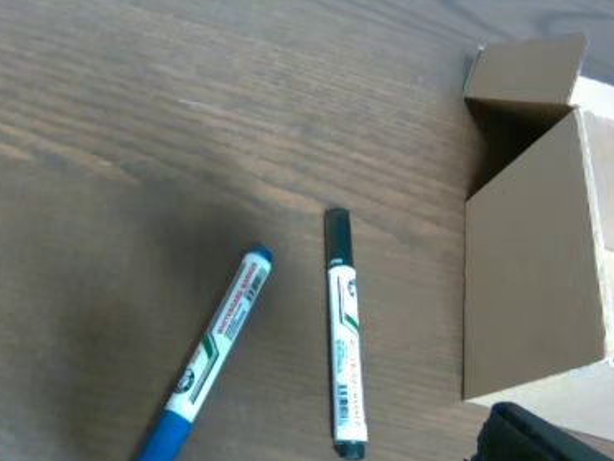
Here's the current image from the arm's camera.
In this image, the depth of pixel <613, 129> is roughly 0.308 m.
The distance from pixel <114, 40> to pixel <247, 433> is 0.265 m.
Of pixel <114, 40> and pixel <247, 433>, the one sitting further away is pixel <114, 40>.
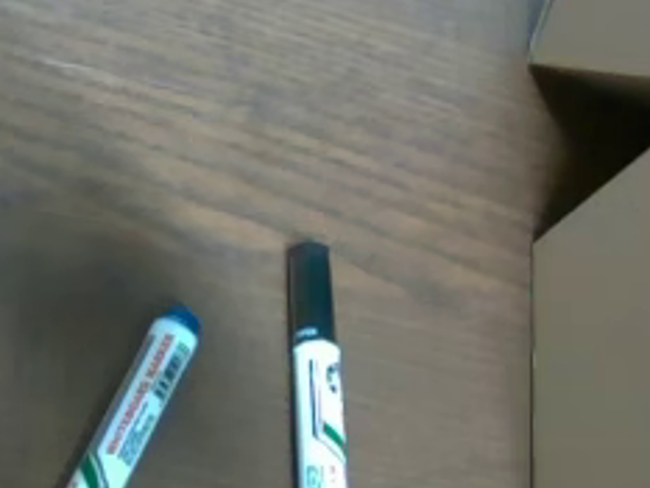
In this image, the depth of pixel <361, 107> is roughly 0.389 m.
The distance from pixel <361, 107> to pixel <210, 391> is 0.146 m.
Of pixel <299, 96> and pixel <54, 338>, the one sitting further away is pixel <299, 96>.
